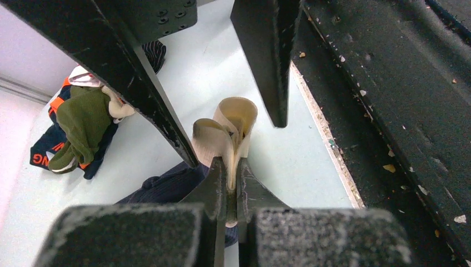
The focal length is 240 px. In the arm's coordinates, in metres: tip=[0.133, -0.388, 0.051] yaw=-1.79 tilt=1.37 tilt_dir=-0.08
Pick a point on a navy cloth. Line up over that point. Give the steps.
Navy cloth: at (165, 188)
Going straight down, the gripper lands at: (234, 164)
Error right in the image ≈ -0.097 m
Error up in the image ≈ 0.003 m
Image right, in the arm's axes = (cos(yaw), sin(yaw)) = (cos(-1.79), sin(-1.79)) = (-0.217, -0.976)
Image up, in the arm's axes = (-sin(yaw), cos(yaw)) = (0.976, -0.217)
Move = error right × image right + error up × image up = -0.097 × (-0.217, -0.976) + 0.003 × (0.976, -0.217) = (0.024, 0.094) m
Target = tip + move = (0.133, -0.388) + (0.024, 0.094) = (0.157, -0.294) m
Distance to move = √(0.024² + 0.094²) = 0.097 m
Lined up before the move (within 0.02 m)? 0.097 ≥ 0.02, so no
